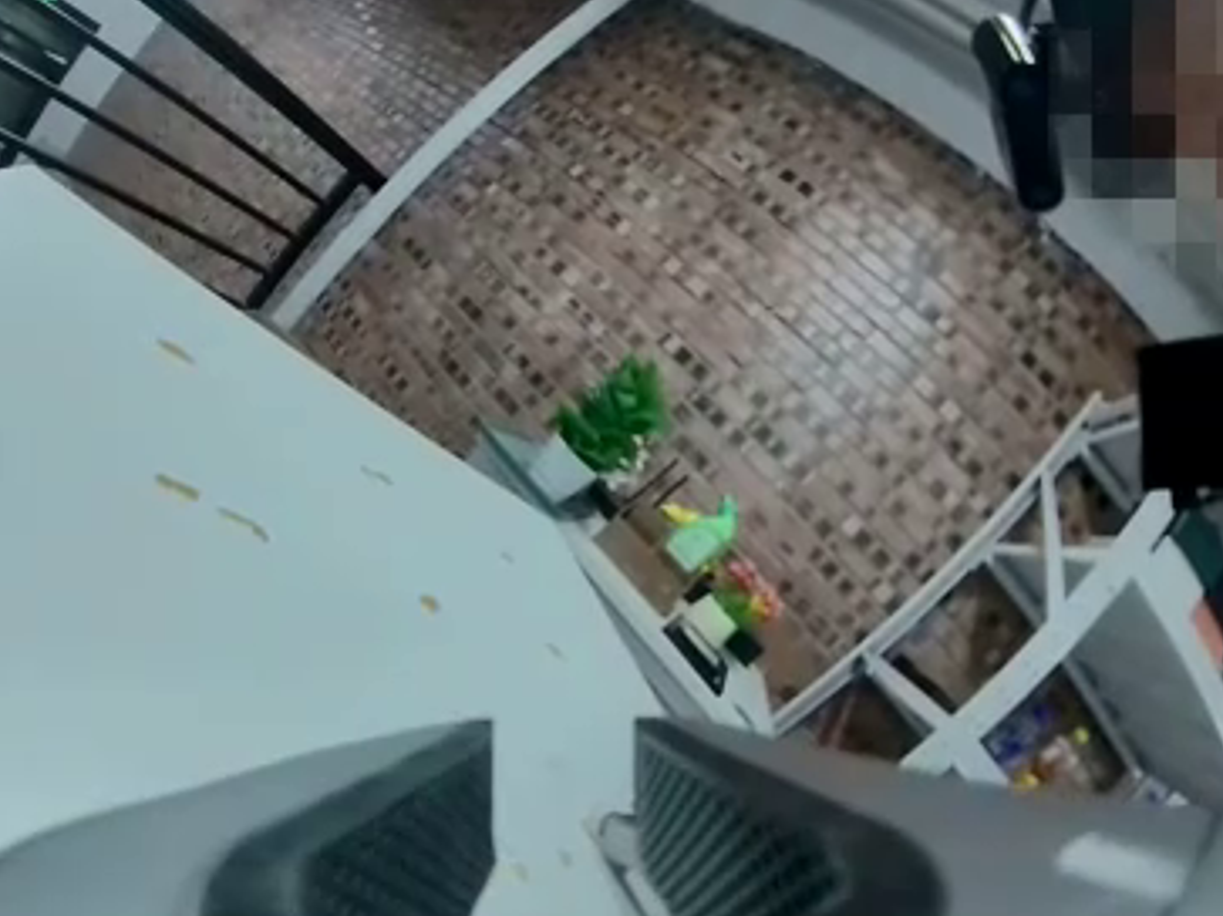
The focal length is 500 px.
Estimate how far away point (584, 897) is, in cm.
23.5
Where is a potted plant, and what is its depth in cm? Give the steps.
Position in the image: (614, 419)
Edges: (538, 484), (663, 387)
Size in pixels = sqrt((663 - 538)**2 + (484 - 387)**2) = 158 px
Physical size ~ 25.5 cm
Depth = focal length * physical size / size in pixels = 500 * 25.5 / 158 = 80.7 cm
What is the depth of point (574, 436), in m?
0.824
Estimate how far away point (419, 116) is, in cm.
181.8
